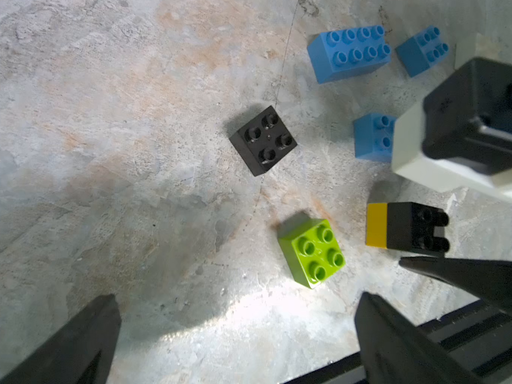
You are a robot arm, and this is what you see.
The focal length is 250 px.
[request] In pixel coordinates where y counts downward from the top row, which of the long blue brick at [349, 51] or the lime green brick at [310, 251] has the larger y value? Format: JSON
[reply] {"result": "the lime green brick"}
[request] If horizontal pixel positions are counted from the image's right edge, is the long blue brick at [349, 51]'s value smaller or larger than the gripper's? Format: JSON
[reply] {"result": "smaller"}
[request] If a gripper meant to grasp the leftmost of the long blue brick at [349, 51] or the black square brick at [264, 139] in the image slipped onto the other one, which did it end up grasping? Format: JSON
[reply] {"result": "the long blue brick"}
